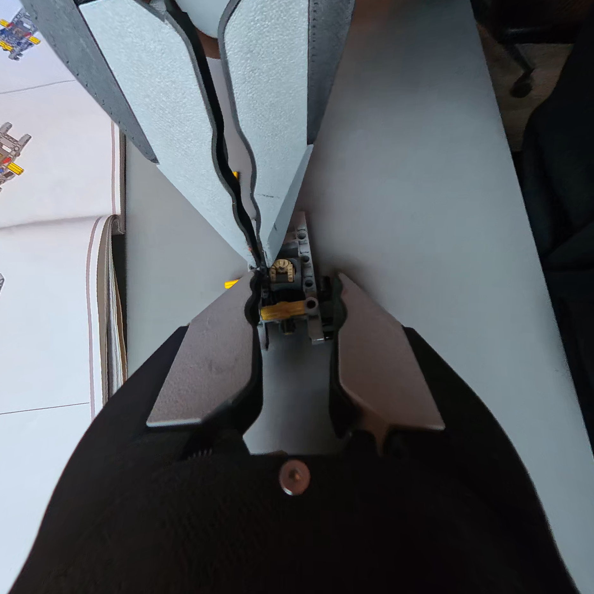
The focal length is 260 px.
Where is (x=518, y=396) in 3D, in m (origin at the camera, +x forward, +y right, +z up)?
(0.146, 0.127, -0.057)

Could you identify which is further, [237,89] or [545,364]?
[545,364]

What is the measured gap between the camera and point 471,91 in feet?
0.642

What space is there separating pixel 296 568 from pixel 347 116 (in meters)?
0.240

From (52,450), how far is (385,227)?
237mm

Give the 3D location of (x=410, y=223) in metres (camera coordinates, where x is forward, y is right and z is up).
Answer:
(0.173, 0.077, 0.050)

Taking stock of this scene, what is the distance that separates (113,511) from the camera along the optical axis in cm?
4.6

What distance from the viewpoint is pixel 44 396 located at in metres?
0.147

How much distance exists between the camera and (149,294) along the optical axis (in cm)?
16.8

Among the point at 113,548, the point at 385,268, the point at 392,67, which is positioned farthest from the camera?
the point at 392,67

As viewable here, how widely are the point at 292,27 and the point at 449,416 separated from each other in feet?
0.376

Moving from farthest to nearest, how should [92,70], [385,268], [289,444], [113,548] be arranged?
1. [385,268]
2. [289,444]
3. [92,70]
4. [113,548]

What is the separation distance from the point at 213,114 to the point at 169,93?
14 millimetres

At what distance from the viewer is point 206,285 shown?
16.8 centimetres

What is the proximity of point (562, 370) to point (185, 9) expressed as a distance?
0.246 m

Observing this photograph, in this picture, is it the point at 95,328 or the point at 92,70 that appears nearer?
the point at 92,70

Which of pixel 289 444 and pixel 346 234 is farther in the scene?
pixel 346 234

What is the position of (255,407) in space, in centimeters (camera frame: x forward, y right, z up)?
(7.6, -1.2, -3.3)

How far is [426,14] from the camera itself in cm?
21.5

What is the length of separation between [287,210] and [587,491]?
0.694 ft

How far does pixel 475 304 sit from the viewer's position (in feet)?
0.523

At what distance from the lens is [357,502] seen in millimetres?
46

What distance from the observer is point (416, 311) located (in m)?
0.160
